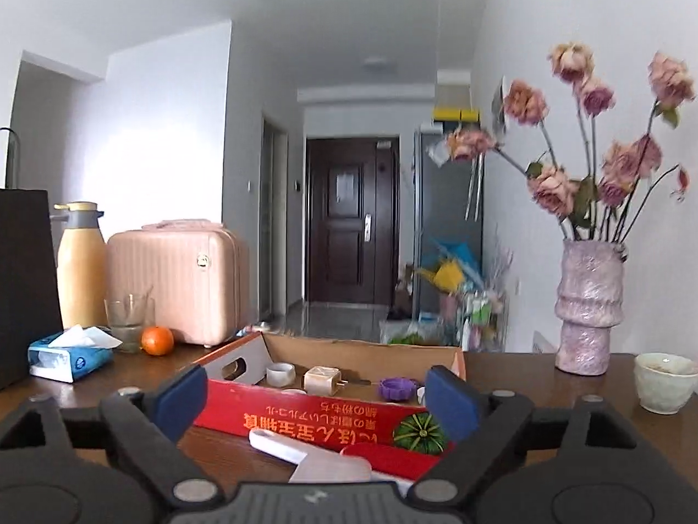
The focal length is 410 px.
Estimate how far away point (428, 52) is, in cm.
333.5
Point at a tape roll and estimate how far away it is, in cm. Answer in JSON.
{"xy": [280, 374], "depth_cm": 60.6}
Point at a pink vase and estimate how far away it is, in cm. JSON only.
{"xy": [586, 311], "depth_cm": 59.1}
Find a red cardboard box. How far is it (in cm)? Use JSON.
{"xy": [316, 418], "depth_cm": 41.4}
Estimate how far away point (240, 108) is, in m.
3.219
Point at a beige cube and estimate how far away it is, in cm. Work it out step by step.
Position in the image: (322, 378)
Endpoints: (304, 379), (337, 383)
Apparent size = sqrt((337 - 304)^2 + (383 - 379)^2) = 33 px
Actual size: about 4.9 cm
Depth = focal length * actual size / apparent size = 410 * 4.9 / 33 = 60.9 cm
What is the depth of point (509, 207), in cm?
218.4
